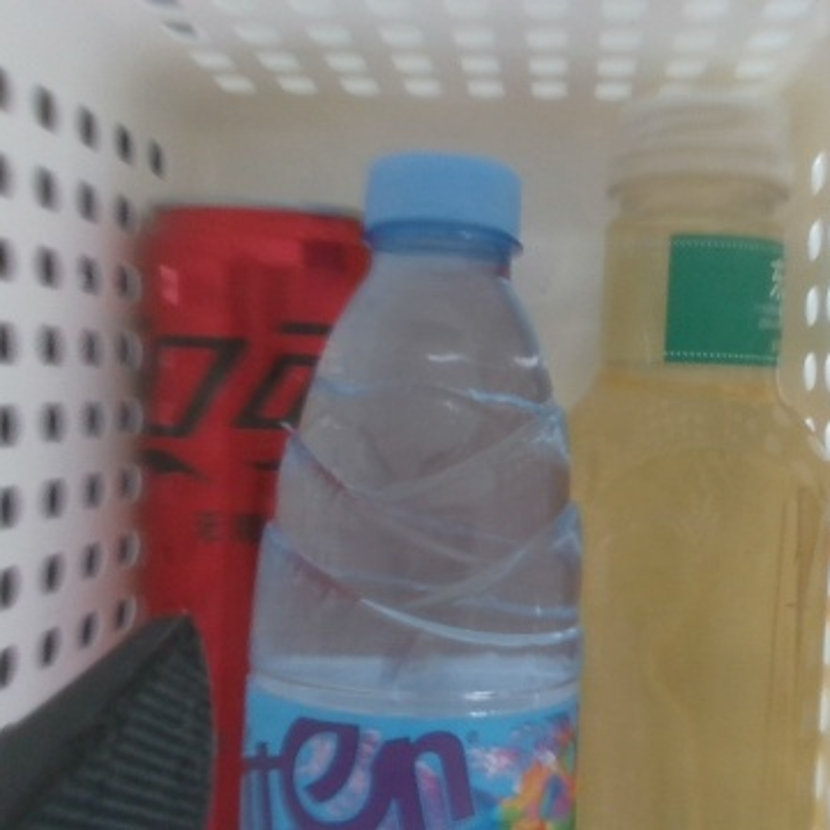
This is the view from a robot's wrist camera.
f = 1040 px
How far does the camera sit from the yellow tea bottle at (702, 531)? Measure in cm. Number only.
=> 21.6
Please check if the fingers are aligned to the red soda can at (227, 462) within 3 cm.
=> no
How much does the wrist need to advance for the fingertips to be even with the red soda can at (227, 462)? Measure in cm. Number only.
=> 11.8
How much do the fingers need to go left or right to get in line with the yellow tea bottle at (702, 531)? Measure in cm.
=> right: 3.7
